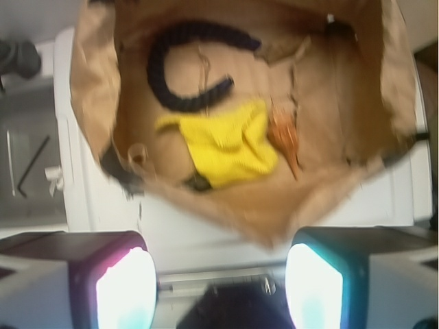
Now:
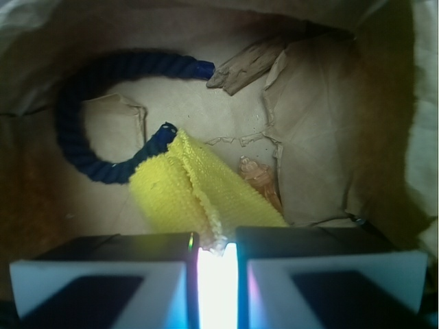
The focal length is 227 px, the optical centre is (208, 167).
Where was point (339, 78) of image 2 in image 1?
[345, 65]
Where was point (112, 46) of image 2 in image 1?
[198, 16]
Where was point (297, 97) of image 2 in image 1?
[315, 74]
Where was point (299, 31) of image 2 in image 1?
[321, 31]
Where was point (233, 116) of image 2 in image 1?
[269, 80]
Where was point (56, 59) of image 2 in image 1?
[164, 13]
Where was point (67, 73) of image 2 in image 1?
[163, 27]
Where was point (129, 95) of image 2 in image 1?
[198, 53]
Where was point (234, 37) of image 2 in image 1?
[278, 27]
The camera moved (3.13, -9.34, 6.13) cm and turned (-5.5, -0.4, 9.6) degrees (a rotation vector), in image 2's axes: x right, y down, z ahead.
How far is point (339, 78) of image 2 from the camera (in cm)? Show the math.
Match in image 1: (345, 65)
Lens distortion: too large to triangulate
Estimated depth ≈ 17.0 cm
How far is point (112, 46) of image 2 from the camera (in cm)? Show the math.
Match in image 1: (198, 16)
Lens distortion: too large to triangulate
Estimated depth ≈ 15.9 cm
